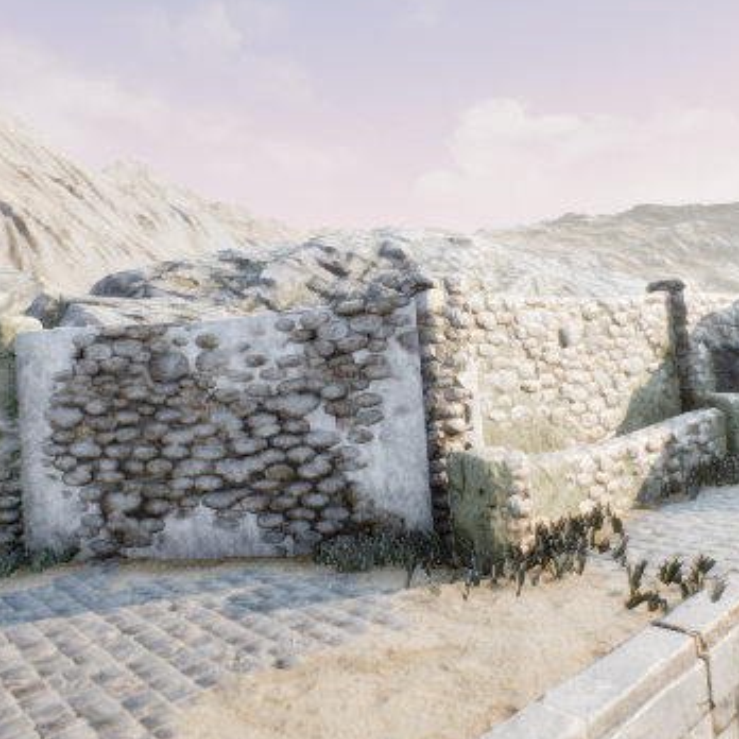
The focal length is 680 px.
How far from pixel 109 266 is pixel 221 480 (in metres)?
42.2

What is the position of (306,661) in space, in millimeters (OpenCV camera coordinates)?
(-457, 2246, 5543)

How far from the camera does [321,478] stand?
8354 millimetres

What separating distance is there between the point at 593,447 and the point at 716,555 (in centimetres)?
218

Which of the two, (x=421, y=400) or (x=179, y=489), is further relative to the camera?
(x=179, y=489)

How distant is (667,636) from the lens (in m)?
4.93

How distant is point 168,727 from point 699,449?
8436mm

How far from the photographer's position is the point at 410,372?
7954 mm

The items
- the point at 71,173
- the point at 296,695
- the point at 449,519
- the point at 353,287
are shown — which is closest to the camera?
the point at 296,695

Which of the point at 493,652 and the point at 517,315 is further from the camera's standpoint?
the point at 517,315

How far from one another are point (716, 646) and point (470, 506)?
270 centimetres

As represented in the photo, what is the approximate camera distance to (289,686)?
516cm

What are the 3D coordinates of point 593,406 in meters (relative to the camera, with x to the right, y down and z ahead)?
(3.36, 0.53, 9.94)

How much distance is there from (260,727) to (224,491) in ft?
14.0

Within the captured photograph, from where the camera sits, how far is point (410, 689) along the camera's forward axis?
491 centimetres

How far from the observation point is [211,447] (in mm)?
8743

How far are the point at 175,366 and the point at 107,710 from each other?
4476 millimetres

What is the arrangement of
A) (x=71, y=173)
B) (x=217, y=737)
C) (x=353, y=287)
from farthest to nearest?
(x=71, y=173) > (x=353, y=287) > (x=217, y=737)

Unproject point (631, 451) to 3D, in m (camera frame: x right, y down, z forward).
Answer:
(3.57, 1.08, 9.02)

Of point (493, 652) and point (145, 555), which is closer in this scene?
point (493, 652)

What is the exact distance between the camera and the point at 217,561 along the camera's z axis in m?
8.58

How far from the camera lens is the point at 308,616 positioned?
646cm

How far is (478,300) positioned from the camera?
8468 mm
